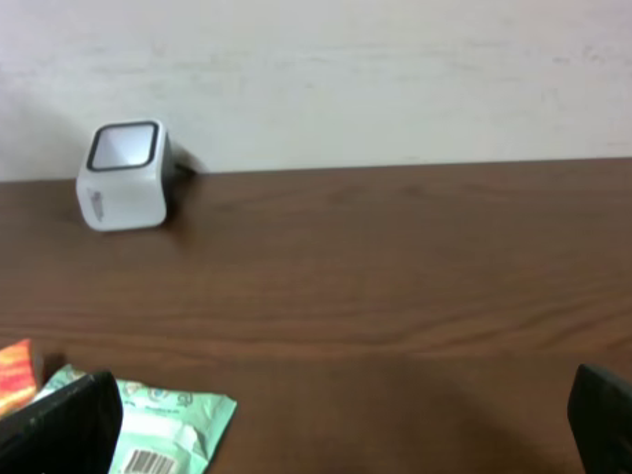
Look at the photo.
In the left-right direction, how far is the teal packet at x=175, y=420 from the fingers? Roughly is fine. 0.09 m to the left
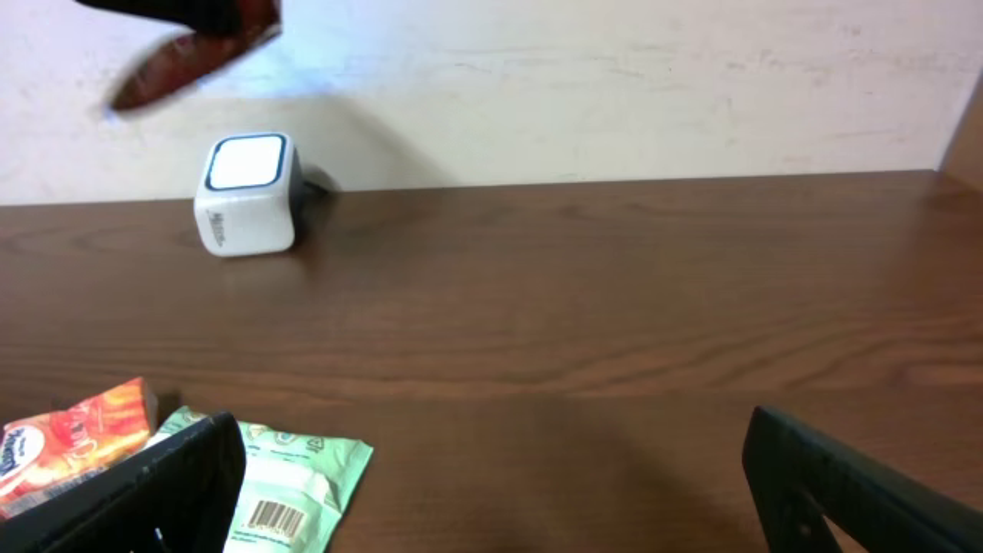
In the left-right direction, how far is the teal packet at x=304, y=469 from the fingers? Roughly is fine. 0.09 m to the left
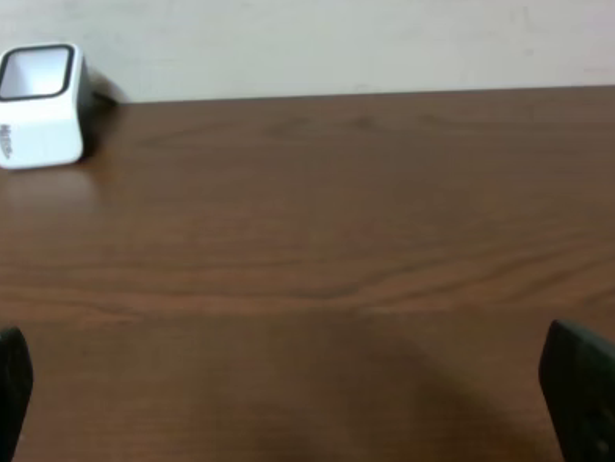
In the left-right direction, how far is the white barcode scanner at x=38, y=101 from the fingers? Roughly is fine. 0.23 m to the left
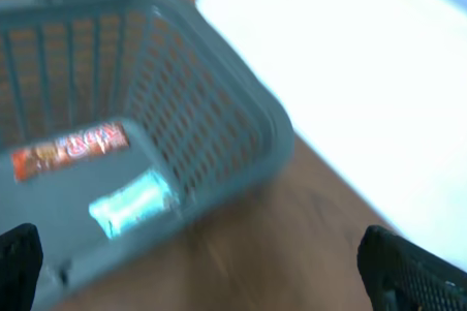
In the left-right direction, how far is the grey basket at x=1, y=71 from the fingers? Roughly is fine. 0.23 m to the left
